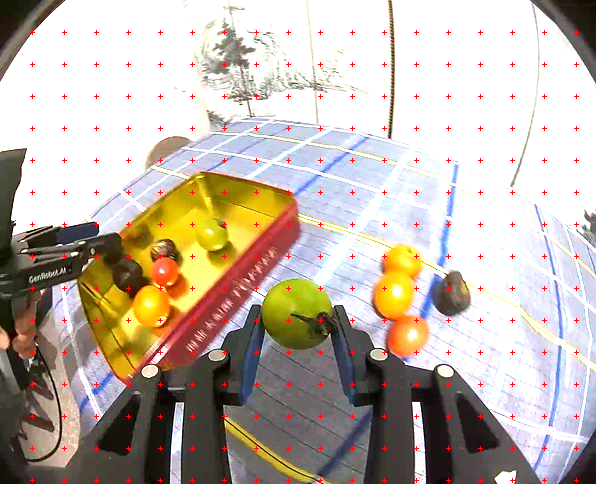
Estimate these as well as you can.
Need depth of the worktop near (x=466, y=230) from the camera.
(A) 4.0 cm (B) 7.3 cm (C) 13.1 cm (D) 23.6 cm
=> (D)
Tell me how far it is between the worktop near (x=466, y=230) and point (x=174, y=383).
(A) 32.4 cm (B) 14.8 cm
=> (A)
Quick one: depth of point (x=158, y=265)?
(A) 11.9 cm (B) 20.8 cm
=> (B)
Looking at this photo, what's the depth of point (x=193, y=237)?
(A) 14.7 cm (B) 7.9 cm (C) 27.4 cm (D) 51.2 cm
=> (C)
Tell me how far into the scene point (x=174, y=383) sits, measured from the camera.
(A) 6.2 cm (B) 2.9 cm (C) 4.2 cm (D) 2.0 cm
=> (A)
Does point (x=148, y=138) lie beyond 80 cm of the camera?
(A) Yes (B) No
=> (A)
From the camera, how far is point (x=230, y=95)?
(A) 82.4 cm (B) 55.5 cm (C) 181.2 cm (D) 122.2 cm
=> (D)
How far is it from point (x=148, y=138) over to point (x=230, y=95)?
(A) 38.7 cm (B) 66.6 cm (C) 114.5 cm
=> (B)
